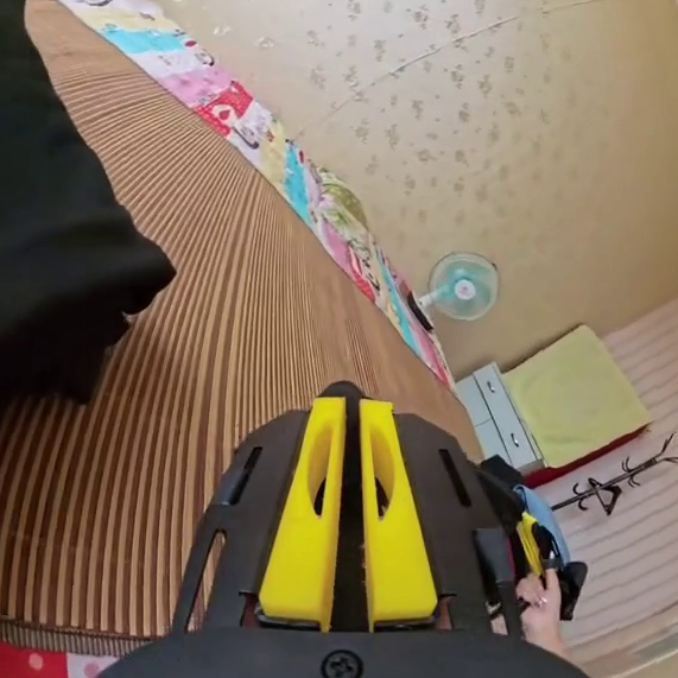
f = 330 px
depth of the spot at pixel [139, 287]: 0.18 meters
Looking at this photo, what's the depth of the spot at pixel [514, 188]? 1.62 meters
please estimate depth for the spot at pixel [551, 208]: 1.70 meters
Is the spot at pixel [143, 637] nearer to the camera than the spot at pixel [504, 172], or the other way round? The spot at pixel [143, 637]
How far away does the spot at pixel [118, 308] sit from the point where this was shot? 0.17 meters
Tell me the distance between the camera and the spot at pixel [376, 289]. 1.24 meters
